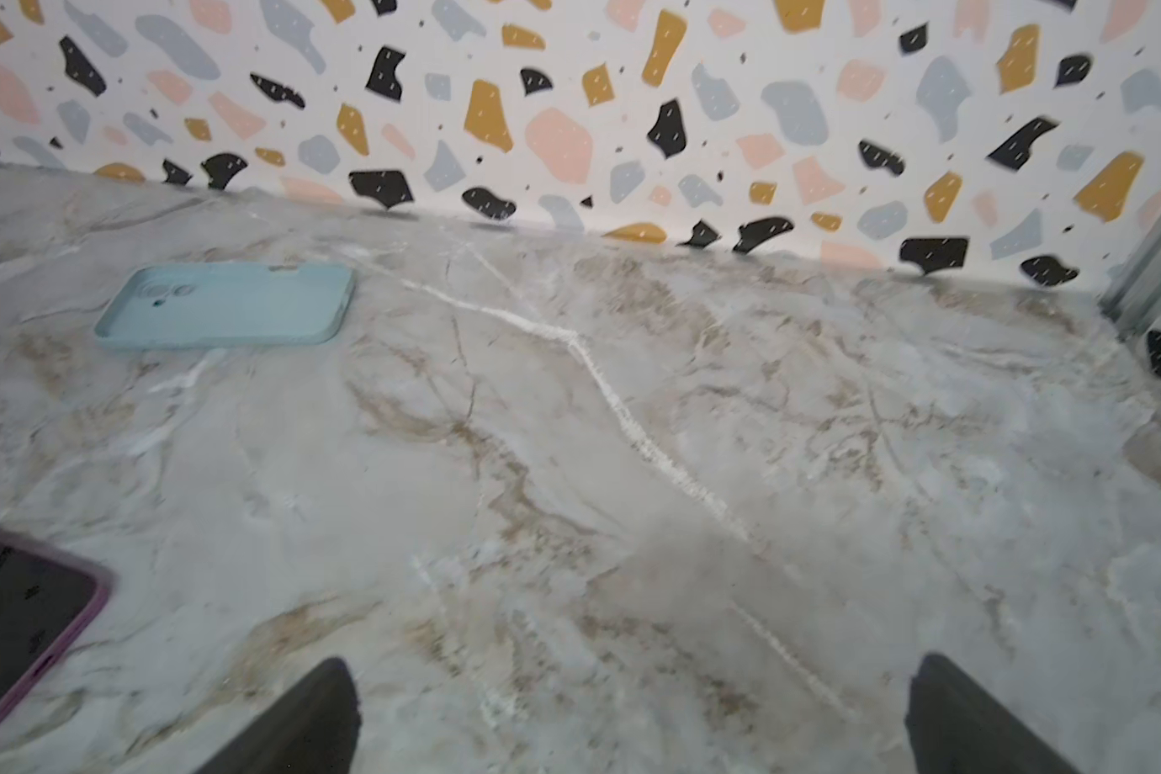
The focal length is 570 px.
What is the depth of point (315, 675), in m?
0.086
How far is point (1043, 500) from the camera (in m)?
0.330
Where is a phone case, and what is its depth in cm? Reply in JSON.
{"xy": [201, 305], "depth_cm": 39.9}
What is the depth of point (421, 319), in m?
0.406
